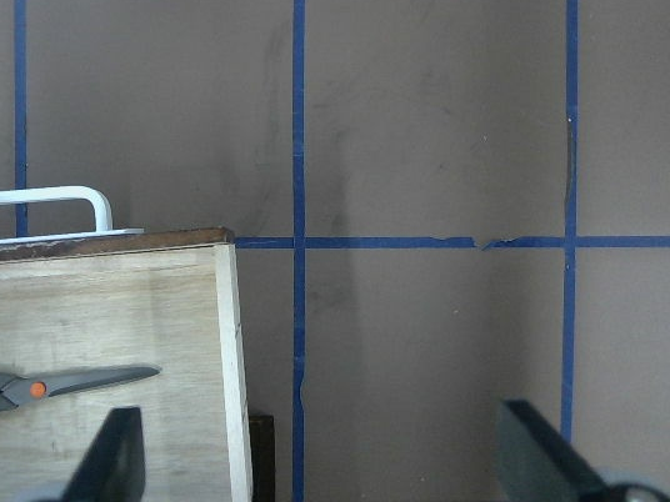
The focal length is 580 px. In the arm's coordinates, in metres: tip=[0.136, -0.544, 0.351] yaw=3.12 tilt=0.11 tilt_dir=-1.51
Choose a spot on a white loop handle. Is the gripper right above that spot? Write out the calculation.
White loop handle: at (63, 192)
Where the gripper would land: (292, 276)
Offset right in the picture ≈ -0.147 m
Offset up in the picture ≈ 0.072 m
Picture right, in the arm's axes = (cos(yaw), sin(yaw)) = (cos(3.12), sin(3.12)) = (-1.000, 0.022)
Picture up, in the arm's axes = (-sin(yaw), cos(yaw)) = (-0.022, -1.000)
Move = offset right × picture right + offset up × picture up = -0.147 × (-1.000, 0.022) + 0.072 × (-0.022, -1.000) = (0.145, -0.075) m
Target = tip + move = (0.136, -0.544) + (0.145, -0.075) = (0.281, -0.619) m
Length of the move = √(0.145² + (-0.075)²) = 0.163 m
Lined up (within 0.02 m)? 0.163 ≥ 0.02, so no
